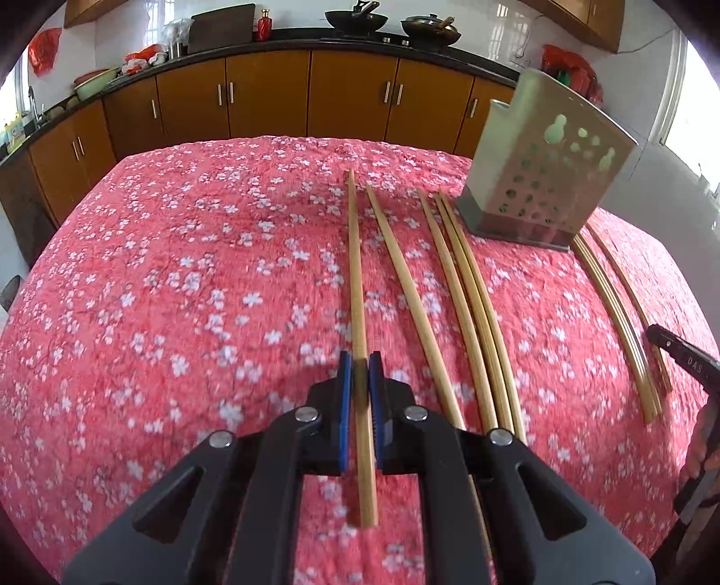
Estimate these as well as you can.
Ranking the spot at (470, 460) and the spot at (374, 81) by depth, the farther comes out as the spot at (374, 81).
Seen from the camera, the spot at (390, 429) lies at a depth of 7 centimeters.
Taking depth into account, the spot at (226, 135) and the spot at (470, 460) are 147 centimeters apart.
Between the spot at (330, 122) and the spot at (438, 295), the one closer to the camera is the spot at (438, 295).
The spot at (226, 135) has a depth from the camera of 108 centimeters.
